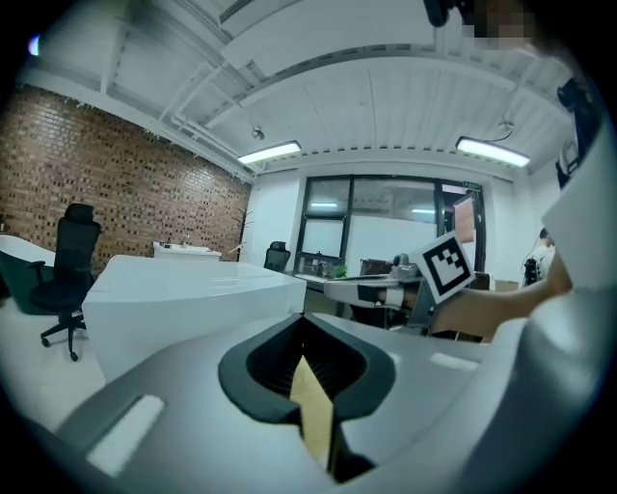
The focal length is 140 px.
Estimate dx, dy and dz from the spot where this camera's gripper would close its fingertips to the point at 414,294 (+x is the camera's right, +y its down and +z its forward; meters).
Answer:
(0.119, 0.006, 0.031)

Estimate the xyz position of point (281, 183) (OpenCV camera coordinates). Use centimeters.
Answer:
(-50.1, -127.7, 293.4)

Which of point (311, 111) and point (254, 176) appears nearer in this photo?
point (311, 111)

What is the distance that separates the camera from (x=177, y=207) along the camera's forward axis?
1947 millimetres

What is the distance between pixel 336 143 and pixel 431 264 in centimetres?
264.7

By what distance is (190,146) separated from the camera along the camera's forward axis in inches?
71.66

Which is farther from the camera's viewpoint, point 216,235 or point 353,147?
point 216,235

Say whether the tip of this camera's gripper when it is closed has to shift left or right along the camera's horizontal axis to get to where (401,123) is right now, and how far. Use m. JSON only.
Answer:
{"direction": "right", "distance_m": 1.269}

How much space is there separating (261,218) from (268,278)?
2857 mm

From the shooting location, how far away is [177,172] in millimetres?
1830

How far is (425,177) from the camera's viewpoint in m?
2.001

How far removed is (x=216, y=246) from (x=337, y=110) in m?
3.095

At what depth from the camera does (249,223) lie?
3.177m

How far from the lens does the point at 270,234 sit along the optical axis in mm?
2898

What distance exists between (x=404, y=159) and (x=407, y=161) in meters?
0.056

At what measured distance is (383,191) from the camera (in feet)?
7.728

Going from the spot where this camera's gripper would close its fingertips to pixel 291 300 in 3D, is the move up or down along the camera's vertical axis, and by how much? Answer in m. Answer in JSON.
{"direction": "down", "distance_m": 0.096}

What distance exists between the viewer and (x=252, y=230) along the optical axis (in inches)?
122.67

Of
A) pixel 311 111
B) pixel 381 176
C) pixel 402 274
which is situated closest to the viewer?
pixel 402 274

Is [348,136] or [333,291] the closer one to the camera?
[333,291]

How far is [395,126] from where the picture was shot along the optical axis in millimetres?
1472

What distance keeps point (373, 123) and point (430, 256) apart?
7.579 ft

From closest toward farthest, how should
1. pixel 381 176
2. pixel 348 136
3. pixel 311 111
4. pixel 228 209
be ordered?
pixel 311 111, pixel 348 136, pixel 381 176, pixel 228 209

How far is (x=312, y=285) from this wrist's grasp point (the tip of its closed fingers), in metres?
1.359

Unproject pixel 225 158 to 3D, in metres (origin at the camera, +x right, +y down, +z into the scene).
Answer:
(-1.631, -1.751, 2.520)

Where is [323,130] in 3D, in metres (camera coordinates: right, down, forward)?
(0.285, -1.721, 1.875)

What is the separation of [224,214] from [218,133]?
157.4 cm
